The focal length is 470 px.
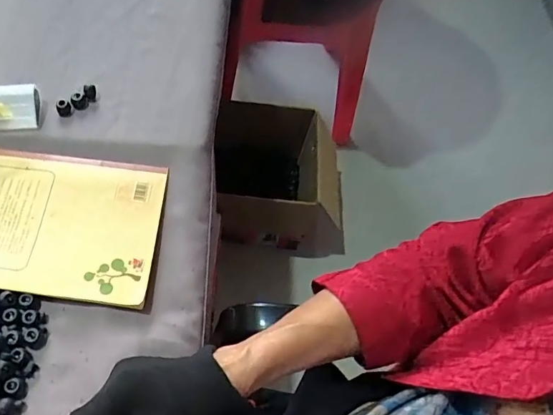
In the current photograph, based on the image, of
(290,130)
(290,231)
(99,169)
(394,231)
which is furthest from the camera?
(394,231)

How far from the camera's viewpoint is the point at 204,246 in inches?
16.69

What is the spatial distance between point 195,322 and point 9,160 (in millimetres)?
245

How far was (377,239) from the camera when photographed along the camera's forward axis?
61.22 inches

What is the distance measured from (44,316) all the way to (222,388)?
170 mm

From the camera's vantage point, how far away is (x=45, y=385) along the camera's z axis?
1.100 ft

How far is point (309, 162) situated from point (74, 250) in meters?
0.78

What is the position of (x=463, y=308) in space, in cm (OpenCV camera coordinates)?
(13.7, 7.8, 38.7)

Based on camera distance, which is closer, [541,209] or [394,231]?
[541,209]

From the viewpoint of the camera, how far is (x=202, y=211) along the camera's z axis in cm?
44.1

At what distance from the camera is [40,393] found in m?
0.33

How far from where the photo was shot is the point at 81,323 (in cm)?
36.6

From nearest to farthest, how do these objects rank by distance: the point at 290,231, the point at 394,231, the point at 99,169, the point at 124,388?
the point at 124,388
the point at 99,169
the point at 290,231
the point at 394,231

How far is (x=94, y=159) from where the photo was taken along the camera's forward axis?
1.438 feet

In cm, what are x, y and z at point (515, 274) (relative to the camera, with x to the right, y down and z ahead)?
(15.0, 4.5, 33.9)

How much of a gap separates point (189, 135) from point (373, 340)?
256 mm

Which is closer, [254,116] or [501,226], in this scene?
[501,226]

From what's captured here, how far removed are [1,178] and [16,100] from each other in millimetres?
84

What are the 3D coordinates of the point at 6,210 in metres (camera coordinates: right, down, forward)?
(-0.250, 0.001, 0.397)

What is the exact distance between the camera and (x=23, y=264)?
1.220ft

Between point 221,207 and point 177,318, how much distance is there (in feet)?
1.58

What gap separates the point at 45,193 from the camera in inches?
16.03

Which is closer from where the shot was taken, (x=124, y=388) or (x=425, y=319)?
(x=124, y=388)
